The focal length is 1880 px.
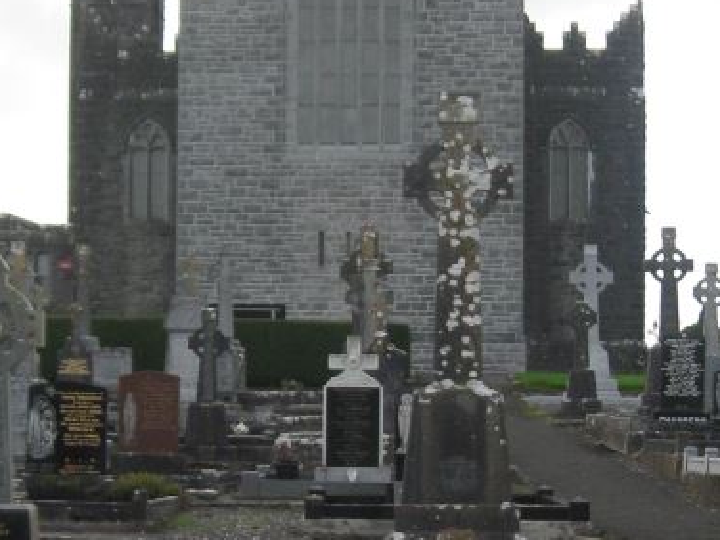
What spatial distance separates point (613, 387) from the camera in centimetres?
3392

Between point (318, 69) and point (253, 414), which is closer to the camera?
point (253, 414)

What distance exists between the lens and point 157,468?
2099 cm

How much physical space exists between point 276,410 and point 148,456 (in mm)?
9247

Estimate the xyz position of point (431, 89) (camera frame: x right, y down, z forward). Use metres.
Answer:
(1.62, -4.11, 42.97)

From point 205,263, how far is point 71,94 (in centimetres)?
609

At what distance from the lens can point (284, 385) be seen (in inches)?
1372

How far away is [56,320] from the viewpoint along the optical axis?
129 feet

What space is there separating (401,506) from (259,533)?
5420 millimetres

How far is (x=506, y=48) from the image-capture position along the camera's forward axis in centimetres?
4301

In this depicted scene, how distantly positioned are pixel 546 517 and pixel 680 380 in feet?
36.8

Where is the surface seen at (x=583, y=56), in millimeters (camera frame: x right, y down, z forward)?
(5216, -5009, 44563)

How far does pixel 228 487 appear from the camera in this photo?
2083 cm

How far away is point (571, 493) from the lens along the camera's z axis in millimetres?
20055

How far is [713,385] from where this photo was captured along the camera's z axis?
25782mm

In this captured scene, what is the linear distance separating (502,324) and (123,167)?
980 centimetres

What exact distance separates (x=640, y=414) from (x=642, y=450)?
2612 millimetres

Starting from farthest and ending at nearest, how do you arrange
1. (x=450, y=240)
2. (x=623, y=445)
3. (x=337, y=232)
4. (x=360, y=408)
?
(x=337, y=232)
(x=623, y=445)
(x=360, y=408)
(x=450, y=240)

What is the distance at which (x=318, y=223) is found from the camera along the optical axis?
4240cm

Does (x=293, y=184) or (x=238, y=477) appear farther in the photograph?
(x=293, y=184)

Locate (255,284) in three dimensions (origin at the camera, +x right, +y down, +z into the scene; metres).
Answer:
(-2.35, 0.32, 42.28)

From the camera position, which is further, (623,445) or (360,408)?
(623,445)

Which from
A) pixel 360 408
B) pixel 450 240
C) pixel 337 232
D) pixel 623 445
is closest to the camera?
pixel 450 240
